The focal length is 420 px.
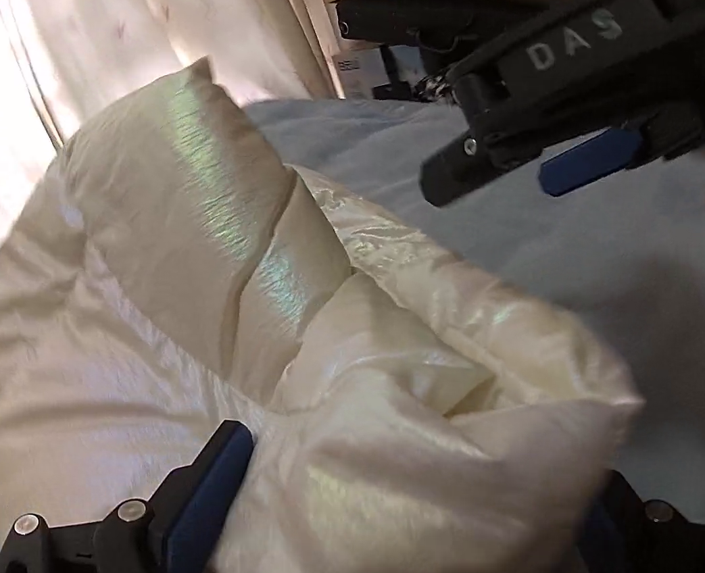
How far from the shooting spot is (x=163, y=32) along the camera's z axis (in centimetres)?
116.1

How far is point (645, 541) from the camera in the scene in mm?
55

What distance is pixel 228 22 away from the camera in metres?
1.249

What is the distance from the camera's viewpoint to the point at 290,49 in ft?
4.581

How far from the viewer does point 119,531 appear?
0.067 meters

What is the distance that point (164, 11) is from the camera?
1122mm

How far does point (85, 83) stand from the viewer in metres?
1.103

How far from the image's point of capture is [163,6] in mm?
1110

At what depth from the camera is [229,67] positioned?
4.382ft
